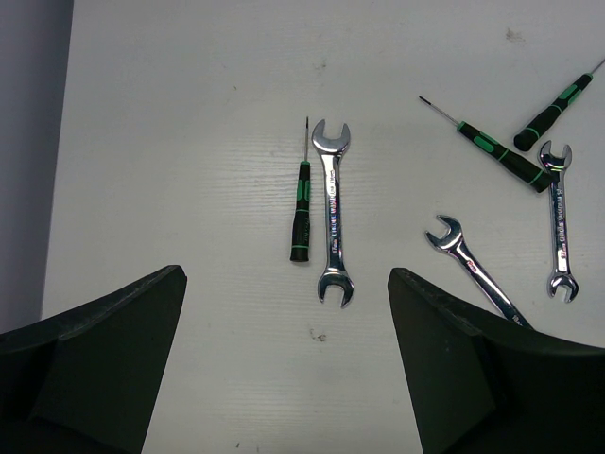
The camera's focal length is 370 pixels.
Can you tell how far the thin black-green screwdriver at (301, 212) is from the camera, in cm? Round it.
Looks like 35cm.
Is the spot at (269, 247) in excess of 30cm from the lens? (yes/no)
yes
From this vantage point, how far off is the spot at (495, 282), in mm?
About 334mm from the camera.
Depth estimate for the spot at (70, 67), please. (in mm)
Roughly 406mm.
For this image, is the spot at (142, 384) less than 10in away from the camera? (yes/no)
yes
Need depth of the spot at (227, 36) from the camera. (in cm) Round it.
It's about 39cm away.
